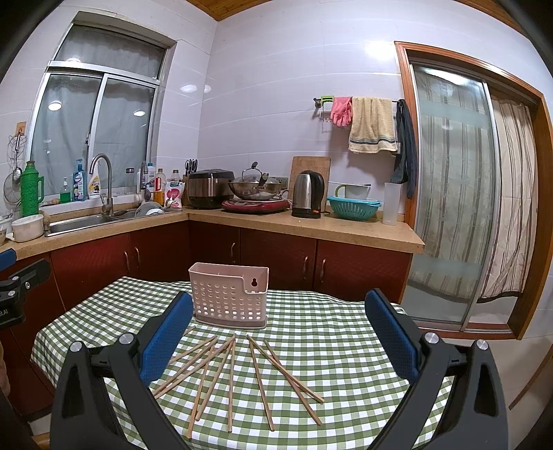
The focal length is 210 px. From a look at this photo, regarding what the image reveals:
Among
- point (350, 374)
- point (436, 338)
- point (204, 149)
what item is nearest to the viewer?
point (436, 338)

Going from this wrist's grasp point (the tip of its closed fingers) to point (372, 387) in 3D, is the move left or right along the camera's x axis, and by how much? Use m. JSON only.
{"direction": "right", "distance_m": 0.179}

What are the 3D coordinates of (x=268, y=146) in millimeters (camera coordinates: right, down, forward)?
(-68, -632, 1449)

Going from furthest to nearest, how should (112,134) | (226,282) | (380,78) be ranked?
(112,134), (380,78), (226,282)

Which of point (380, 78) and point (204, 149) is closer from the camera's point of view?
point (380, 78)

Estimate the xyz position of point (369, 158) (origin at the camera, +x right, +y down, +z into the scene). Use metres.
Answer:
(0.560, -0.461, 1.159)

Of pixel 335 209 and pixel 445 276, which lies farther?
pixel 445 276

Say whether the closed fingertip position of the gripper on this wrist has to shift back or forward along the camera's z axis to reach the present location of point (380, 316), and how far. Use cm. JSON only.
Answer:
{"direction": "back", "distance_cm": 3.5}

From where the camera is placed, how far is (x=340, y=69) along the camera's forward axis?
1.093 metres

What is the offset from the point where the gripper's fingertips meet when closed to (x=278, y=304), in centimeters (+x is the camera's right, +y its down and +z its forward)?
(0.0, 17.5, 48.5)

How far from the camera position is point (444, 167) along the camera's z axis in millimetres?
1136

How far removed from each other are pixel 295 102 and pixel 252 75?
1.689ft

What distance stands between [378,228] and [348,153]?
1.938 feet

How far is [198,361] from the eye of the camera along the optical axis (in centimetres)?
35.8

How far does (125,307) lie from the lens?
1.595 feet

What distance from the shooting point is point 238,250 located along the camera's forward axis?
0.995 m

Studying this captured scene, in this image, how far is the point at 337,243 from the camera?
0.779m

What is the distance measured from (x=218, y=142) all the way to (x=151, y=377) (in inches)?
72.67

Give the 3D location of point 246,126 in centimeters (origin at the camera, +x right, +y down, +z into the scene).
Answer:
(-24.6, -84.1, 149.6)

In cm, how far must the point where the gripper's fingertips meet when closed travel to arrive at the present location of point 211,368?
34.1

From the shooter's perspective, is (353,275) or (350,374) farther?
(353,275)

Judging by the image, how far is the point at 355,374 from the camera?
1.105ft

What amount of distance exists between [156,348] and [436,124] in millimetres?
1810

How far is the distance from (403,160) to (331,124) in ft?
1.716

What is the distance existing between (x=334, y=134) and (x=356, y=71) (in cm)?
52.1

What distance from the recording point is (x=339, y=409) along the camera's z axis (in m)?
0.255

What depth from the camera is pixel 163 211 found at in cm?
111.4
